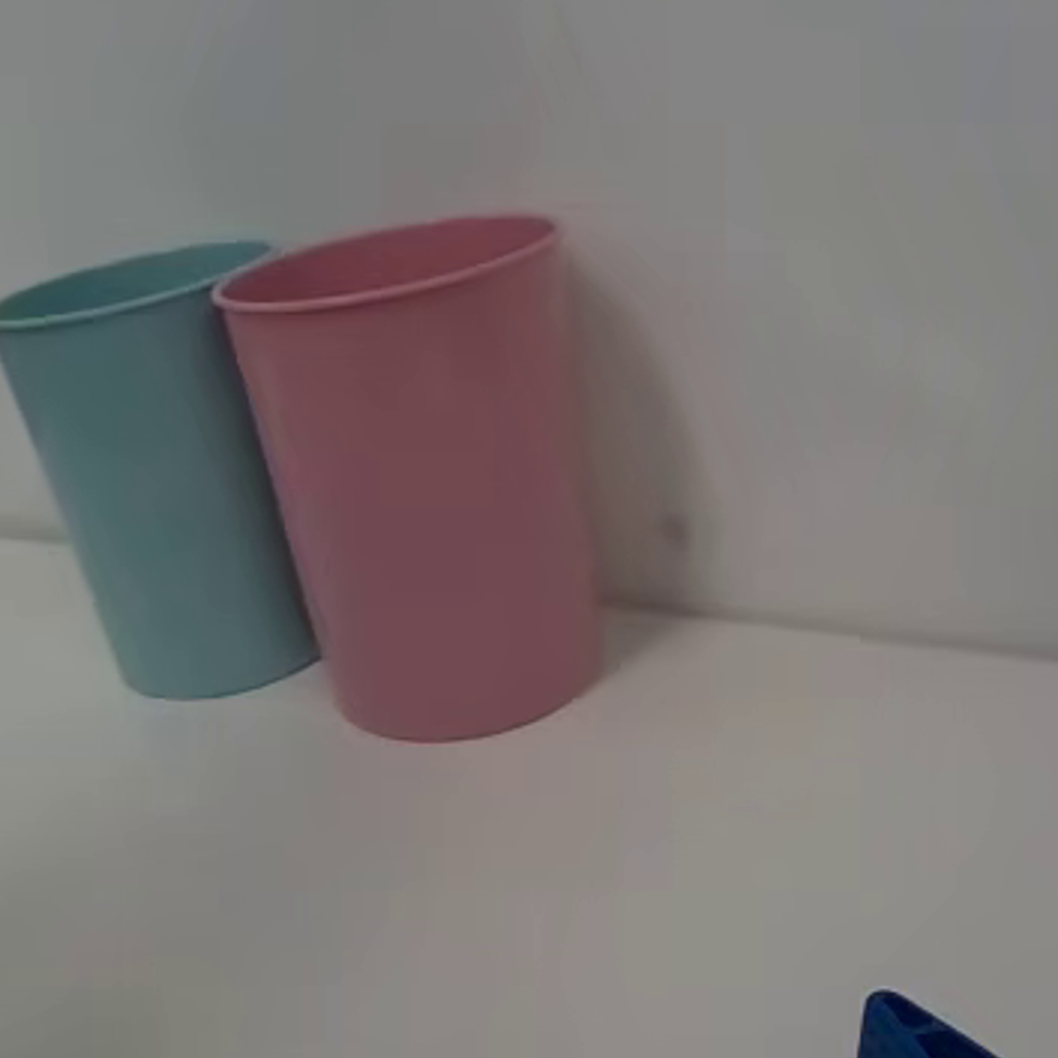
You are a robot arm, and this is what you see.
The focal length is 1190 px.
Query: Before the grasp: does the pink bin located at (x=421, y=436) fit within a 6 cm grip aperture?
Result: No
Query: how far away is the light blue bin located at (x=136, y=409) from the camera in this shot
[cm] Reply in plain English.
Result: Somewhere near 58.2 cm.
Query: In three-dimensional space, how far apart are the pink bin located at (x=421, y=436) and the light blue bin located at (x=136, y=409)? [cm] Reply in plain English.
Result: Straight line: 16.2 cm.
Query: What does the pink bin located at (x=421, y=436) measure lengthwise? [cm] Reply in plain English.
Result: My estimate is 26.4 cm.
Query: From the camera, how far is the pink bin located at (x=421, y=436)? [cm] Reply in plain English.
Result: Estimated at 50.7 cm.
